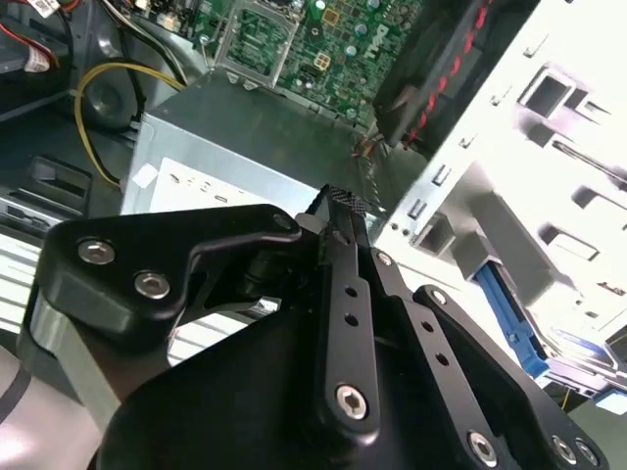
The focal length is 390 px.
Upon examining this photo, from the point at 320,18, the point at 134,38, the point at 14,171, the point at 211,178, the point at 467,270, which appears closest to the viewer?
the point at 211,178

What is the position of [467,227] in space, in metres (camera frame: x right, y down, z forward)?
(0.160, -0.006, 0.399)

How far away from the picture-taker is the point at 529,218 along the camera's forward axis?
0.388m

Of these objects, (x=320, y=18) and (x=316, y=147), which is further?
(x=320, y=18)

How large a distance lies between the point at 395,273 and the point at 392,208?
101 mm

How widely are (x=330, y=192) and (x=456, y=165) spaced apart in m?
0.072

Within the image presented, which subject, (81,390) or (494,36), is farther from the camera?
(494,36)

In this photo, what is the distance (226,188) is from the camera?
0.711 feet

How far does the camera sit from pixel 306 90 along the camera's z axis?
32.0cm

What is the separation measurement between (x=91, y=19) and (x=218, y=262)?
308 millimetres

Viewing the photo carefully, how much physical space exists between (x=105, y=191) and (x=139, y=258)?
227mm

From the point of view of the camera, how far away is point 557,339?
1.002 ft

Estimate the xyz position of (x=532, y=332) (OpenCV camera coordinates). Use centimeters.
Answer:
(17.1, 7.7, 29.9)

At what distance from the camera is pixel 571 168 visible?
0.357 meters

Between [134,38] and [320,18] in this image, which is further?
[134,38]

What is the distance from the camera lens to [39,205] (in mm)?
223

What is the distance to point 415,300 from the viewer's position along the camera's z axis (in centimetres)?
11.5

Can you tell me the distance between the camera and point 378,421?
6.2 cm

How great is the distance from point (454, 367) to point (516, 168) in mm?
335

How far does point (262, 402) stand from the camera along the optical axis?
0.065 meters

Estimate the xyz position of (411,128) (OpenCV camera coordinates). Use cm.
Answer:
(5.0, -5.2, 19.3)

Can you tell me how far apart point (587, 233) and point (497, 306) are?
0.143 m

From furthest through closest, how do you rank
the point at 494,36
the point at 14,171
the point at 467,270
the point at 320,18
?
the point at 467,270
the point at 320,18
the point at 14,171
the point at 494,36
